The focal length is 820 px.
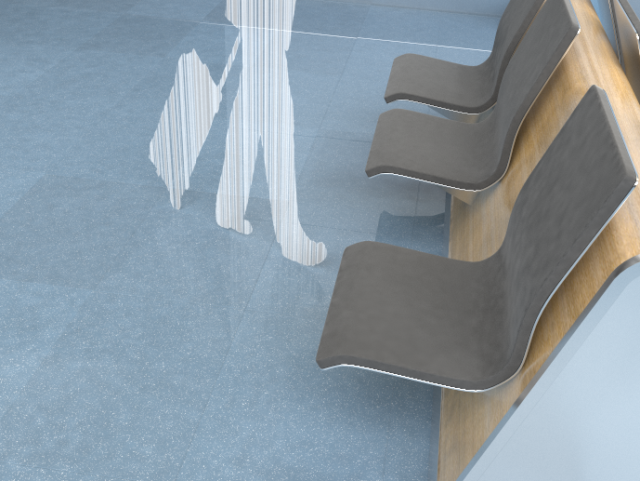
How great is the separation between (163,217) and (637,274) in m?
1.99

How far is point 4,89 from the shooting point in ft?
13.4

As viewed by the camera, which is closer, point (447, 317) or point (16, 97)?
point (447, 317)

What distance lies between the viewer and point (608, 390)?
5.24 ft

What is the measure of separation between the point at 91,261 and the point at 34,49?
89.3 inches

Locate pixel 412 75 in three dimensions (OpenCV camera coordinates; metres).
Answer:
(0.37, -0.66, 3.31)

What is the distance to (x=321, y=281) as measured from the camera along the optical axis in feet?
9.00

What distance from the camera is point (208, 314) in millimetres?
2559

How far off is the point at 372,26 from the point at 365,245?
3.45m

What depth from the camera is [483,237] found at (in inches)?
97.6

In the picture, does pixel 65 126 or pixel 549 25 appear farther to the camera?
pixel 65 126

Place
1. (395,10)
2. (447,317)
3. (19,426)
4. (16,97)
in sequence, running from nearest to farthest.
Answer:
(447,317), (19,426), (16,97), (395,10)

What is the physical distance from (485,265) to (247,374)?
28.9 inches

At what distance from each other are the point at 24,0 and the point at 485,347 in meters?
4.60

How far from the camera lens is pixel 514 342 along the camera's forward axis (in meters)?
1.69

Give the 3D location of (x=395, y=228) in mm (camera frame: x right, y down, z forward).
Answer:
(282, -45, 3073)

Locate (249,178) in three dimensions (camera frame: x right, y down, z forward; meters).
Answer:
(-0.24, -0.21, 2.82)

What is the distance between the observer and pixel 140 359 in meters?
2.36

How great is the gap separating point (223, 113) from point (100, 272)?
1431mm

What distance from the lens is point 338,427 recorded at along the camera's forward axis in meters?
2.15

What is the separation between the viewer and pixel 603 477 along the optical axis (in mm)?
1713

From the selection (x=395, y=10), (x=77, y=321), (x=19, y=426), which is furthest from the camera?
(x=395, y=10)

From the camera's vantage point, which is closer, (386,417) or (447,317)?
(447,317)
